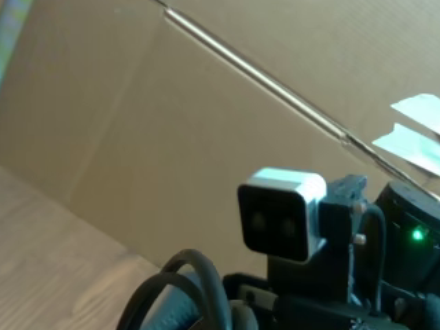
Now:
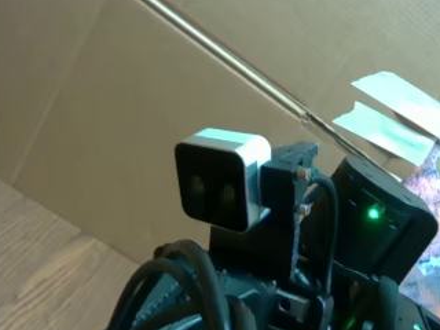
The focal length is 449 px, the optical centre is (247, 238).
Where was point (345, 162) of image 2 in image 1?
[389, 188]
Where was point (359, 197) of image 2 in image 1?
[403, 220]
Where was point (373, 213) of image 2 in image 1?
[417, 235]
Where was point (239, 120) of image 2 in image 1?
[282, 144]
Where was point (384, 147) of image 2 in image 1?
[424, 167]
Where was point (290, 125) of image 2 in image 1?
[331, 148]
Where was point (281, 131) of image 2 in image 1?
[322, 154]
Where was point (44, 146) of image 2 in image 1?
[96, 170]
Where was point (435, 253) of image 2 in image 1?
out of view
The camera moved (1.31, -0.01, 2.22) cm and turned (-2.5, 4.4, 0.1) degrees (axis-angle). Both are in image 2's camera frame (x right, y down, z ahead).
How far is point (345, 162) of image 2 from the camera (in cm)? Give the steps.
Match in image 1: (389, 188)
Lens distortion: small
Without the rotation = (389, 188) rotated by (2.5, -4.4, -0.1) degrees = (352, 169)
Parallax in x = 352 − 345 = 7 px, too small to triangulate
Depth by eye ≈ 26.7 cm
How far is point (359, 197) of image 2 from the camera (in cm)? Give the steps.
Match in image 1: (403, 220)
Lens distortion: small
Without the rotation = (403, 220) rotated by (2.5, -4.4, -0.1) degrees = (366, 201)
Parallax in x = 366 − 359 = 7 px, too small to triangulate
Depth by eye ≈ 25.8 cm
